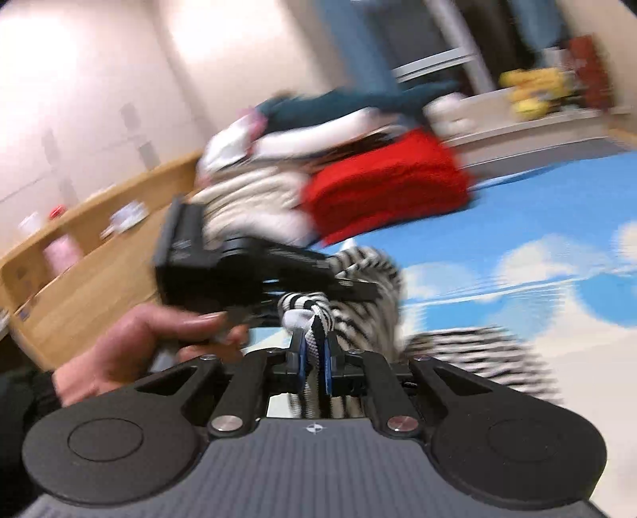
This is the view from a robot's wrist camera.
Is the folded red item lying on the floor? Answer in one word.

No

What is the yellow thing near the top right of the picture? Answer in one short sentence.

It looks like a yellow soft toy.

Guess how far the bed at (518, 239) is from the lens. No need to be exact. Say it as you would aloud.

Fifty-seven centimetres

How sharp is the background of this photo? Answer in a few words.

Blurry and out of focus.

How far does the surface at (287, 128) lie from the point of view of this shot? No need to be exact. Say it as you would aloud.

One hundred fourteen centimetres

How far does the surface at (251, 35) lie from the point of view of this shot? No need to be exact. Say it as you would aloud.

One hundred twenty-four centimetres

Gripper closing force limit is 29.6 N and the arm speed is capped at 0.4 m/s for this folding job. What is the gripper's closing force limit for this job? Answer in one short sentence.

The closing force limit is 29.6 N.

